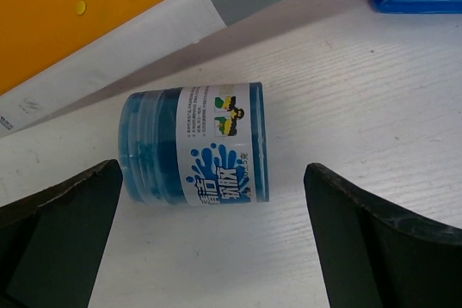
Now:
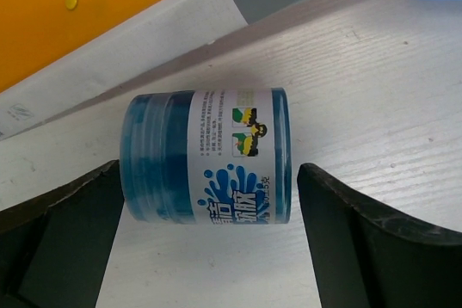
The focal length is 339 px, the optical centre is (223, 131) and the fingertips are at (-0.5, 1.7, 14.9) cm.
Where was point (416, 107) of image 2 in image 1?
[383, 108]
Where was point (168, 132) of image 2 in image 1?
[159, 120]
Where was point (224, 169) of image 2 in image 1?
[208, 147]
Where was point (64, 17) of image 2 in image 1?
[73, 21]
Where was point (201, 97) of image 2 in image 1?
[189, 90]
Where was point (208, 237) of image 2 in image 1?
[194, 225]
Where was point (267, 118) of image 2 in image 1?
[244, 104]
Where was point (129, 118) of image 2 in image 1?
[126, 109]
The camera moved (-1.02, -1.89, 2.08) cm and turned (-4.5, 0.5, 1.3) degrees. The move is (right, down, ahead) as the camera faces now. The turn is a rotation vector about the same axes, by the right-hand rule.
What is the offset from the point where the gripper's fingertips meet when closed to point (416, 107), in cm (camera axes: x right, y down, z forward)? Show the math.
Match in image 1: (383, 108)
Lens distortion: small
Without the rotation = (383, 108) rotated by (4.5, -0.5, -1.3) degrees = (380, 78)
Disparity in x = 380 - 416 = -36 px
Pixels from centre = 380 - 223 = 157 px
Depth = (focal length * move right - pixels from centre * move ahead) / disparity = (339 * (-1.02) - 157 * 2.08) / (-36) = (-345.78 - 326.56) / (-36) = -672.34 / (-36) = 18.7 cm
Right of the camera: about 10.8 cm
Down from the camera: about -1.4 cm
Offset = (right, down, depth) - fingertips = (10.8, -1.4, 18.7) - (-0.5, 1.7, 14.9) = (11.3, -3.1, 3.8) cm
Would closing now pinch that exact spot? no
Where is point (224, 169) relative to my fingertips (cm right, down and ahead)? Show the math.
Match in image 1: (208, 147)
Lens distortion: small
Without the rotation = (208, 147) rotated by (4.5, -0.5, -1.3) degrees = (205, 121)
Disparity in y = 121 - 169 = -48 px
Pixels from centre = 121 - 131 = -10 px
Depth = (focal length * move down - pixels from centre * move ahead) / disparity = (339 * (-1.89) - (-10) * 2.08) / (-48) = (-640.71 - (-20.8)) / (-48) = -619.91 / (-48) = 12.9 cm
Right of the camera = (x - centre x) * depth / focal length = (224 - 223) * 12.9 / 339 = 0.0 cm
Down from the camera = (y - centre y) * depth / focal length = (169 - 131) * 12.9 / 339 = 1.4 cm
Offset = (right, down, depth) - fingertips = (0.0, 1.4, 12.9) - (-0.5, 1.7, 14.9) = (0.5, -0.3, -2.0) cm
Would closing now pinch that exact spot? maybe
